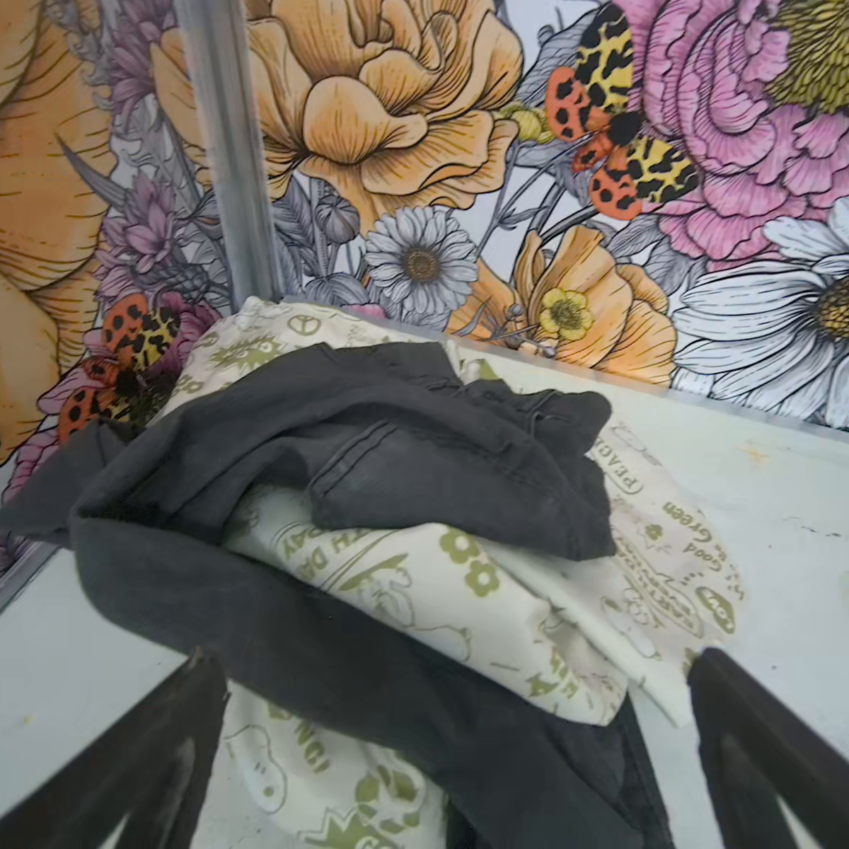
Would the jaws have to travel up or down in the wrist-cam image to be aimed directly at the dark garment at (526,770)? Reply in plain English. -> Pointing the TCP at the dark garment at (526,770) means moving it in the image down.
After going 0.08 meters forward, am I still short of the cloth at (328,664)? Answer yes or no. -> no
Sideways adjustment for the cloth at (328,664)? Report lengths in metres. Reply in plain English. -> The TCP must translate sideways to align with the cloth at (328,664), by 0.05 meters left.
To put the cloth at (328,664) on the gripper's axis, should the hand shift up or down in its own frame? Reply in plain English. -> In gripper coordinates, pointing straight at the cloth at (328,664) requires the gripper to move down.
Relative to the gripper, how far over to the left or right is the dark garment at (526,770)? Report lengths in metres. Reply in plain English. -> Centering the tool tip on the dark garment at (526,770) calls for a sideways translation of 0.03 meters right.
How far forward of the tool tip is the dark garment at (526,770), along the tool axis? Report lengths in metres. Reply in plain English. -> The remaining forward travel before the fingers are even with the dark garment at (526,770) is 0.05 meters.
